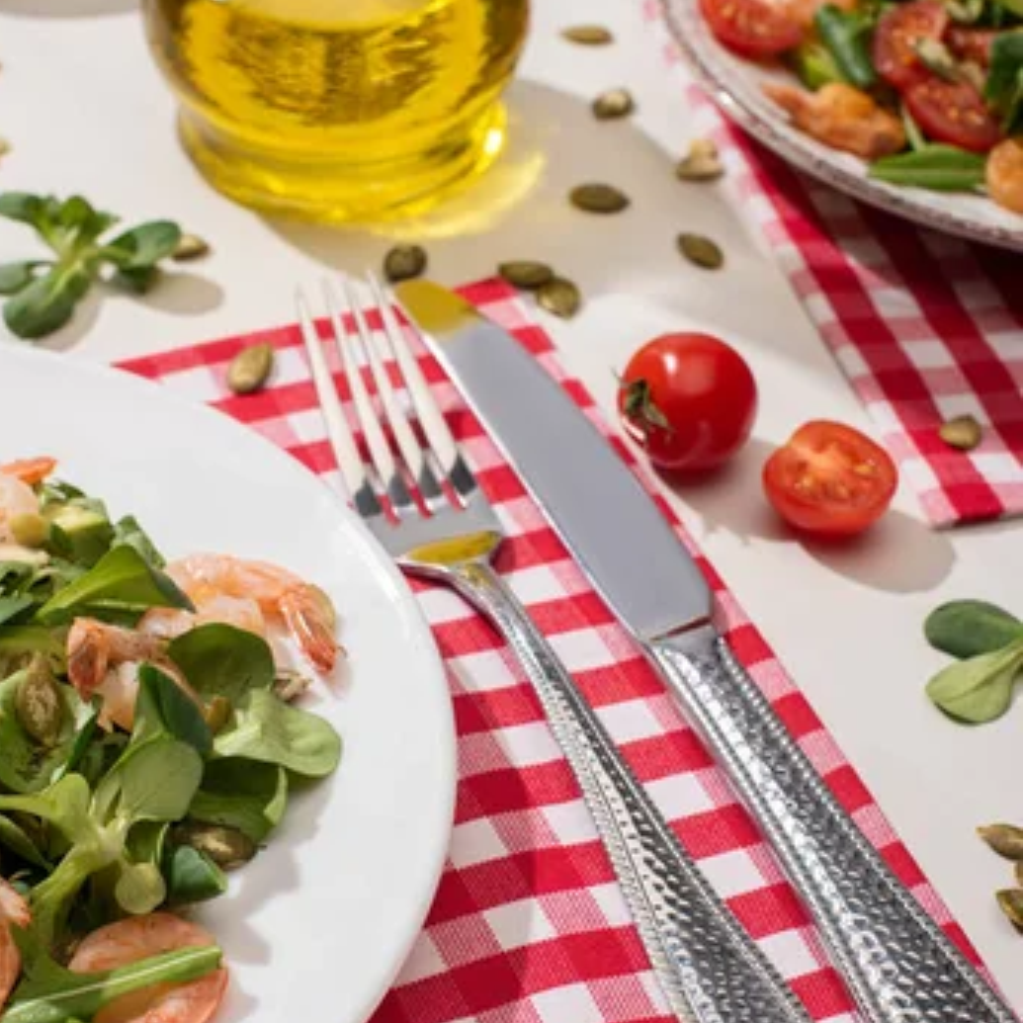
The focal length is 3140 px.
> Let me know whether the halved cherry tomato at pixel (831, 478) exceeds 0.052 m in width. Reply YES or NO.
NO.
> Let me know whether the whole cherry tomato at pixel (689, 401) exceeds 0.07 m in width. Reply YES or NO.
NO.
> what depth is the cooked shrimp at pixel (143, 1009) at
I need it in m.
0.541 m.
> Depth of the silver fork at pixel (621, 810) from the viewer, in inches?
23.8 in.
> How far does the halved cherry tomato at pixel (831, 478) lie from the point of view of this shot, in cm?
68.2 cm.
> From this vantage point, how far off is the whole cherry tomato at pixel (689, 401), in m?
0.691 m.
